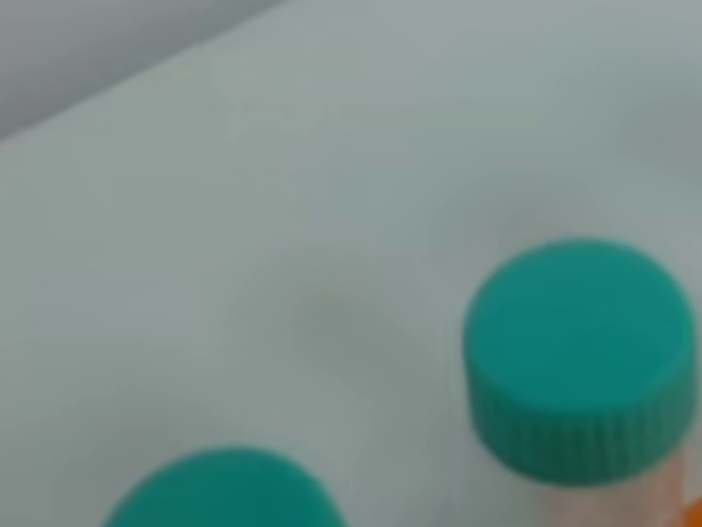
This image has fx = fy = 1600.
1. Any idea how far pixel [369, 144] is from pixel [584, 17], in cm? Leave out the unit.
5.6
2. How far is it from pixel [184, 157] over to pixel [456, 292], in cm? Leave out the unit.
6.8
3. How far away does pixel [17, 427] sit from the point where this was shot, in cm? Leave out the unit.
29.4
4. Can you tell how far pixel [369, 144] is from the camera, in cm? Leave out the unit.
32.7
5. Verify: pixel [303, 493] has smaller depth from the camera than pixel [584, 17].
yes
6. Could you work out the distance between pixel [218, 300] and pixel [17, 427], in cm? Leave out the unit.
4.2
